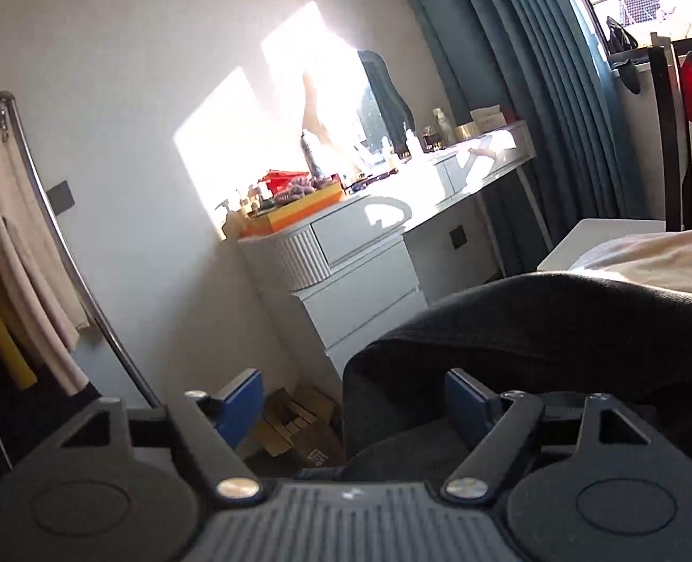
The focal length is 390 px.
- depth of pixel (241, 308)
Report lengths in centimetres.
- Depth: 131.7 centimetres.
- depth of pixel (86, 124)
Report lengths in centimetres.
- Depth: 100.7 centimetres.
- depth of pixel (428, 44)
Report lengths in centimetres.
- Depth: 164.7 centimetres.
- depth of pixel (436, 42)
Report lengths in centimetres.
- Depth: 161.6 centimetres.
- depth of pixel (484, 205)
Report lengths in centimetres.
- Depth: 179.8 centimetres.
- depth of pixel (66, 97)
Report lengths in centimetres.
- Depth: 95.4 centimetres.
